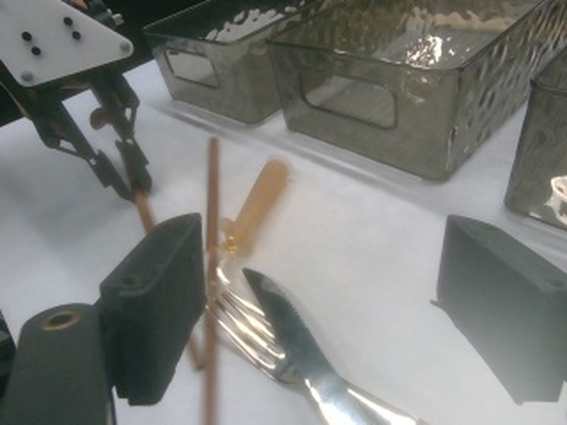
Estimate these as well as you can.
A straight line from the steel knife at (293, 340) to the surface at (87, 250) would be 16.8 cm long.
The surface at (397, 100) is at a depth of 22.9 cm.
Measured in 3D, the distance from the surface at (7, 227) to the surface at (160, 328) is 31.2 cm.
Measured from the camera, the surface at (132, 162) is 29.0 cm away.
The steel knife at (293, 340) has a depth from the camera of 18.4 cm.
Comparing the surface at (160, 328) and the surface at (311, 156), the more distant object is the surface at (311, 156).
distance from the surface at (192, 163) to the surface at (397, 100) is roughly 17.8 cm
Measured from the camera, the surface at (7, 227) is 30.8 cm away.
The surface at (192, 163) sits 32.7 cm from the camera.
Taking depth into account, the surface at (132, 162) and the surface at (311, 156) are 13.6 cm apart.
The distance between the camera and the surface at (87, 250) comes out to 26.9 cm.
